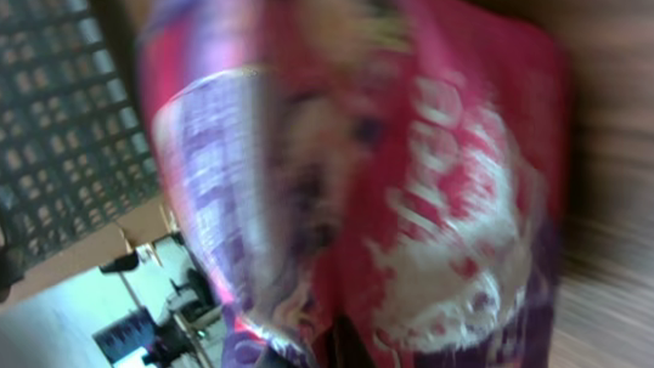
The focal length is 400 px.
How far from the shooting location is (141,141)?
0.518 metres

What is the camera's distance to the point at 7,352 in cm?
311.3

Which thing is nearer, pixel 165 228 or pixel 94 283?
pixel 165 228

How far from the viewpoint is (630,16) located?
111 mm

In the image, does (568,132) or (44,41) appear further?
(44,41)

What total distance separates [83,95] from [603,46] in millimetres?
510

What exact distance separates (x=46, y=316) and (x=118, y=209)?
364.2cm

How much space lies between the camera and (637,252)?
13.4 cm

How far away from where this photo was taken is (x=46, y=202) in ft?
1.499

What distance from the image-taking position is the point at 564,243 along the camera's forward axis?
154mm

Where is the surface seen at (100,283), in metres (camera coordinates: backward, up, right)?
(-3.453, -0.896, -2.038)

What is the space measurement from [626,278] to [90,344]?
161.68 inches

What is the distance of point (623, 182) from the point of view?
12.9 centimetres

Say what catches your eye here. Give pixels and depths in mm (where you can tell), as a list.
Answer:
- blurred packet (404, 182)
- basket (29, 119): 430 mm

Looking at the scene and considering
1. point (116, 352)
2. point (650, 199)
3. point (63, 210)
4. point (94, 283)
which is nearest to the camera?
point (650, 199)

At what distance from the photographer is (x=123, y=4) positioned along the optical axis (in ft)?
1.582

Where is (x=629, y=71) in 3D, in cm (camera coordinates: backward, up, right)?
(-11.6, 3.3, 8.7)

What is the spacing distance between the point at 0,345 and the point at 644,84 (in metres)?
4.291
